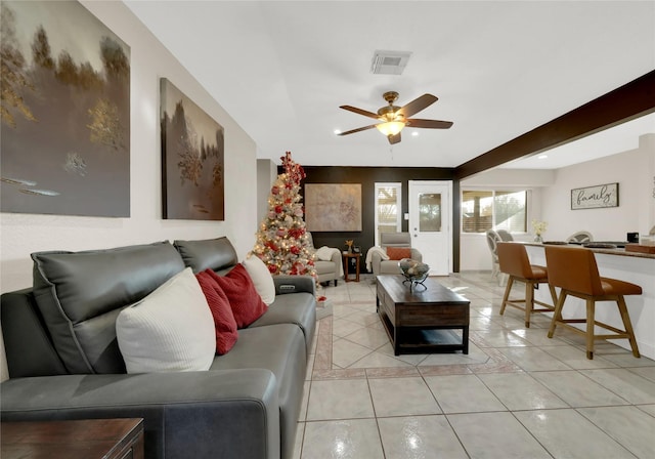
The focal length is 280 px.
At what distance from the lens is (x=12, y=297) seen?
3.18 ft

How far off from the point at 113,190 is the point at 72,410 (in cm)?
107

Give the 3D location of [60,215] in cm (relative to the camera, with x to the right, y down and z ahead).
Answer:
(-118, -6, 123)

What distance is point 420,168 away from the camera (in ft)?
20.5

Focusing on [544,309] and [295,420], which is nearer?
[295,420]

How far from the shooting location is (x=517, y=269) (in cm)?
318

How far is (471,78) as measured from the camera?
2.68 metres

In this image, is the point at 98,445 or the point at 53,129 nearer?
the point at 98,445

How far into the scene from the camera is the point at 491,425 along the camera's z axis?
1.60 m

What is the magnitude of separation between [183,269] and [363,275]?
483 centimetres

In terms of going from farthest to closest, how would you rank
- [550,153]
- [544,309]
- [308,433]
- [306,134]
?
[550,153]
[306,134]
[544,309]
[308,433]

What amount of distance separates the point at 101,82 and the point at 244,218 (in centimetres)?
244

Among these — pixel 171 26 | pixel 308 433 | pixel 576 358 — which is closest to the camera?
pixel 308 433

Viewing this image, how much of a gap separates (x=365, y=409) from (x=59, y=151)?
2091 mm

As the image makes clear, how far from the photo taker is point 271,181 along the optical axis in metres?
5.63

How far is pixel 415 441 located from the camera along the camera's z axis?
1.50 metres

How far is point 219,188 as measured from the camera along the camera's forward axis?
284 centimetres

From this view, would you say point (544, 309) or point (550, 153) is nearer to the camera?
point (544, 309)

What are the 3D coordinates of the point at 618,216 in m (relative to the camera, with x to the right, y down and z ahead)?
(5.30, -0.23, 5.06)

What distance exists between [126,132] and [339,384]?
2.12 meters

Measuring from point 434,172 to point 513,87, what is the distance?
3.46m

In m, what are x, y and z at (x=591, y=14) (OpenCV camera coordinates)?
(1.75, -1.42, 1.84)

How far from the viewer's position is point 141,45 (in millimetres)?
1771
